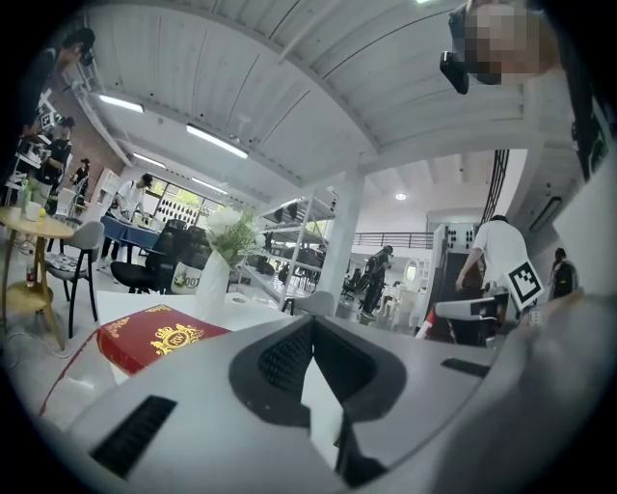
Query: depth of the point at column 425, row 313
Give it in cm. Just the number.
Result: 223.0
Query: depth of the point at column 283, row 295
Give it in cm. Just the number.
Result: 154.1
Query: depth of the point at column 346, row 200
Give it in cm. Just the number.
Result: 195.3
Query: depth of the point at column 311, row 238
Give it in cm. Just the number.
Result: 214.1
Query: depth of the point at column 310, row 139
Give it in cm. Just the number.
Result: 202.0
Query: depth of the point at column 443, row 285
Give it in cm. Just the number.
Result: 227.7
